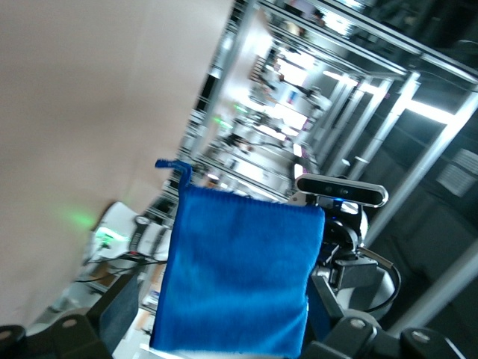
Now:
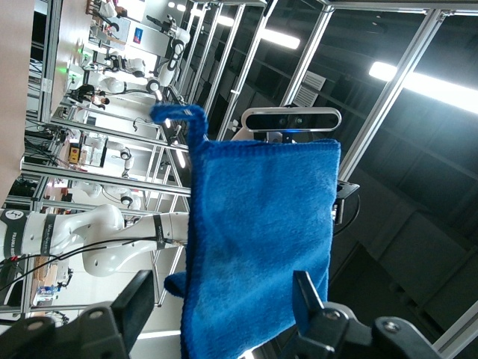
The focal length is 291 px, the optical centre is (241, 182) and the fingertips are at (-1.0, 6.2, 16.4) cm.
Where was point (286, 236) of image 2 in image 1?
[250, 269]
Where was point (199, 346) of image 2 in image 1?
[165, 327]
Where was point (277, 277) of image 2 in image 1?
[239, 299]
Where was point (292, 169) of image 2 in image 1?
[260, 219]
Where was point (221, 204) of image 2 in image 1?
[199, 227]
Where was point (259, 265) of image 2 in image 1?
[219, 281]
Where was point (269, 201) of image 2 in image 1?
[236, 237]
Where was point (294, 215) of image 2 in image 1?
[259, 255]
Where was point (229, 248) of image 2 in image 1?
[195, 259]
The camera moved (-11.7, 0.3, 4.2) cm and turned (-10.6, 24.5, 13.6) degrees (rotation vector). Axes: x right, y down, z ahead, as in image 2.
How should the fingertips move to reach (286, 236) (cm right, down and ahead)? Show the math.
Match in image 1: (250, 269)
Lens distortion: small
With the camera's turn undone = (250, 269) rotated by (10.6, -24.5, -13.6) degrees = (137, 227)
Shift in x = 137 - 286 = -149 px
Pixels from centre = 137 - 241 = -104 px
Depth = (focal length × move right - pixels from centre × move ahead) / shift = (291 × (-11.7) - (-104) × 4.2) / (-149) = (-3404.7 - (-436.8)) / (-149) = -2967.9 / (-149) = 19.9 cm
Right of the camera = (x - centre x) × depth / focal length = (286 - 241) × 19.9 / 291 = 3.1 cm
Down from the camera = (y - centre y) × depth / focal length = (236 - 182) × 19.9 / 291 = 3.7 cm
From the fingertips = (right, down, depth) - fingertips = (3.1, 3.7, 19.9) - (-1.0, 6.2, 16.4) = (4.1, -2.5, 3.5) cm
If I closed now, would that point be between the fingertips? no
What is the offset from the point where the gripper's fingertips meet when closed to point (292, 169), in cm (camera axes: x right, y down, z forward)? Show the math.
Match in image 1: (260, 219)
Lens distortion: small
With the camera's turn undone = (260, 219) rotated by (10.6, -24.5, -13.6) degrees = (134, 175)
Shift in x = 134 - 292 = -158 px
Pixels from centre = 134 - 241 = -107 px
Depth = (focal length × move right - pixels from centre × move ahead) / shift = (291 × (-11.7) - (-107) × 4.2) / (-158) = (-3404.7 - (-449.4)) / (-158) = -2955.3 / (-158) = 18.7 cm
Right of the camera = (x - centre x) × depth / focal length = (292 - 241) × 18.7 / 291 = 3.3 cm
Down from the camera = (y - centre y) × depth / focal length = (169 - 182) × 18.7 / 291 = -0.8 cm
From the fingertips = (right, down, depth) - fingertips = (3.3, -0.8, 18.7) - (-1.0, 6.2, 16.4) = (4.3, -7.0, 2.3) cm
If I closed now, would that point be between the fingertips? no
